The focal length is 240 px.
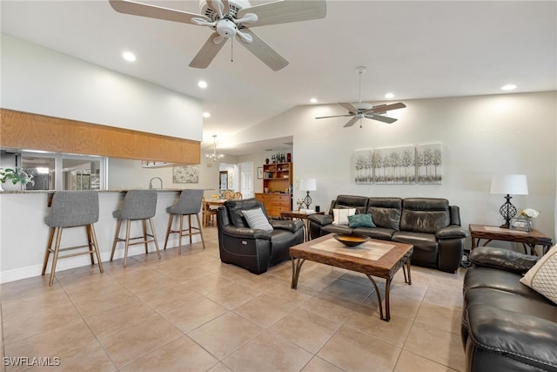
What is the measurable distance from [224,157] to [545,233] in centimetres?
867

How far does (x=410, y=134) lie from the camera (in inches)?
180

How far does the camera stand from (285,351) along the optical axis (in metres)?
1.71

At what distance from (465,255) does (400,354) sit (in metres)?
2.96

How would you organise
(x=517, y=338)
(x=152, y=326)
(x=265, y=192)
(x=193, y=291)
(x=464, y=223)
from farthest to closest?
(x=265, y=192) → (x=464, y=223) → (x=193, y=291) → (x=152, y=326) → (x=517, y=338)

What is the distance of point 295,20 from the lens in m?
1.63

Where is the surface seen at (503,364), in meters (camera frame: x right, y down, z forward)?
(0.96, 0.76, 1.04)

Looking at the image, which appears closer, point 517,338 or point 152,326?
point 517,338

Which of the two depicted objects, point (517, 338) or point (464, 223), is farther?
point (464, 223)

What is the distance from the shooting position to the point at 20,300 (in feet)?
7.75

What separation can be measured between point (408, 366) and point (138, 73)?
15.9 ft

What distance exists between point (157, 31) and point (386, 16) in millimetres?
2535

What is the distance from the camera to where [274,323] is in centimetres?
204

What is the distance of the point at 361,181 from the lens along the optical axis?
502 centimetres

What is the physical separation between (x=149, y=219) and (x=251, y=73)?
2881 millimetres

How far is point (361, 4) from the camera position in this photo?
84.2 inches

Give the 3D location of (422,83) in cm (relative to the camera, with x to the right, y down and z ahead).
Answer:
(217, -154, 366)

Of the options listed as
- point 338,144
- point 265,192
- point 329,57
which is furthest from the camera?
point 265,192

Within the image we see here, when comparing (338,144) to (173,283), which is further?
(338,144)

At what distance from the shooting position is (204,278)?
301 centimetres

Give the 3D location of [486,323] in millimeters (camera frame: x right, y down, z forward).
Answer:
(943, 625, 1105)

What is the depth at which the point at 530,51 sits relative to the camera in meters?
2.60

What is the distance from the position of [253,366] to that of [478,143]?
15.1 ft
